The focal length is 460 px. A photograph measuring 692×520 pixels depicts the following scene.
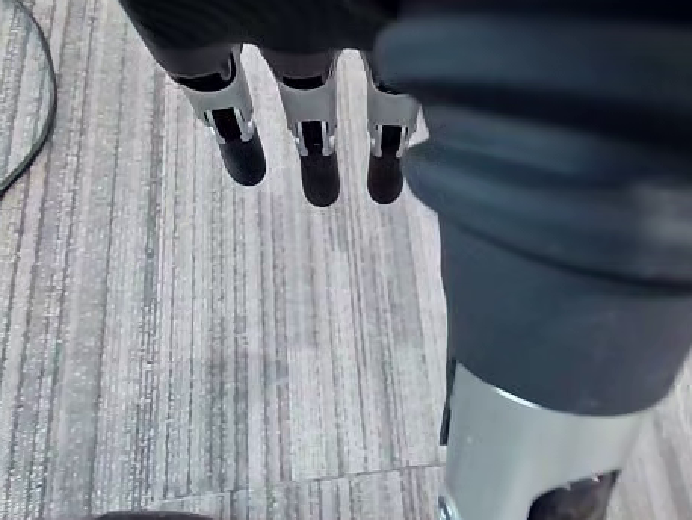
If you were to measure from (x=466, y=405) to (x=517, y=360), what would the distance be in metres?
0.01

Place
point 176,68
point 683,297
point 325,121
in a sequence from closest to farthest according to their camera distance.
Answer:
point 683,297 → point 176,68 → point 325,121

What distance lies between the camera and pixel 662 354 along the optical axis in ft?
0.18

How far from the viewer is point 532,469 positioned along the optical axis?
0.208ft

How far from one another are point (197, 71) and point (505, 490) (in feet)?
0.36

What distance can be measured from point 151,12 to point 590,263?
0.275 feet

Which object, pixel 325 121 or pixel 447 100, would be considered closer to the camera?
pixel 447 100

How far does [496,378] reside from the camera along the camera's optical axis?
0.06 m

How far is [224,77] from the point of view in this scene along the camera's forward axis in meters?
0.12

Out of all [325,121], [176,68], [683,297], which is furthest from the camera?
[325,121]

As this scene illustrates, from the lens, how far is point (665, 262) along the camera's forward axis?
1.87 inches

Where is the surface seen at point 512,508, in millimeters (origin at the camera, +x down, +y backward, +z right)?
(39, -70, 26)

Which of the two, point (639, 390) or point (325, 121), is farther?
point (325, 121)

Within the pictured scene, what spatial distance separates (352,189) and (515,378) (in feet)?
1.19

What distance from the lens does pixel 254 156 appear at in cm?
16.8

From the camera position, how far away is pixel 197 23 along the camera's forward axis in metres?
0.09

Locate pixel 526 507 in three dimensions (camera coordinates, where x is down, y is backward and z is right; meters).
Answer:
(0.037, -0.066, 0.027)

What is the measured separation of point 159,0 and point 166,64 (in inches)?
1.09

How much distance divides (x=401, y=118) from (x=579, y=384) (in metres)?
0.10

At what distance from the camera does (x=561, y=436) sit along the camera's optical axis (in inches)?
2.34

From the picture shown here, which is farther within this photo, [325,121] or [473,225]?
[325,121]

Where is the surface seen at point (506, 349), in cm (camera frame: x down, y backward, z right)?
(1.3, -6.2, 2.2)

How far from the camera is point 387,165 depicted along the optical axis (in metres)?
0.16
